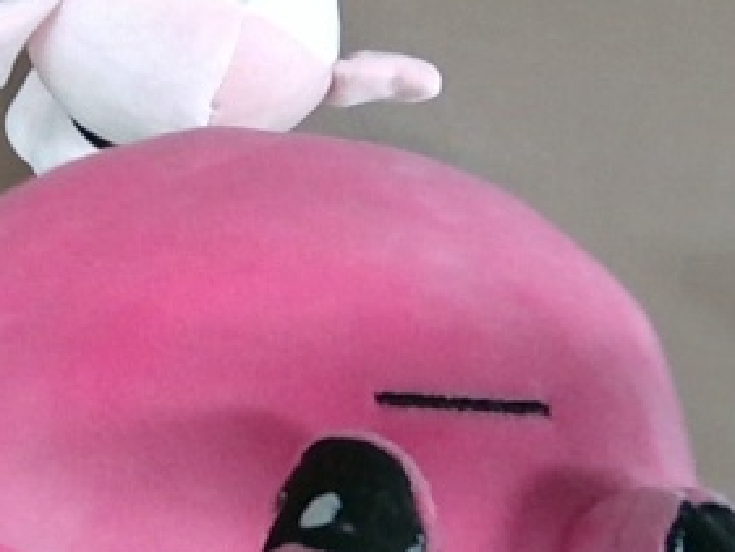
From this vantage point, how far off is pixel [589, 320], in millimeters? Maybe 211 mm.
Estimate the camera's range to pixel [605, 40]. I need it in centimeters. Roughly 54.6 cm from the viewpoint.
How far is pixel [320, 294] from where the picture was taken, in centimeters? Depth: 19.9 cm.
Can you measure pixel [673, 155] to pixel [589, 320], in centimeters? About 39.2 cm apart.
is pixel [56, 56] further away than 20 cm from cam Yes
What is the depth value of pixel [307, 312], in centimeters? The depth is 19.8 cm.
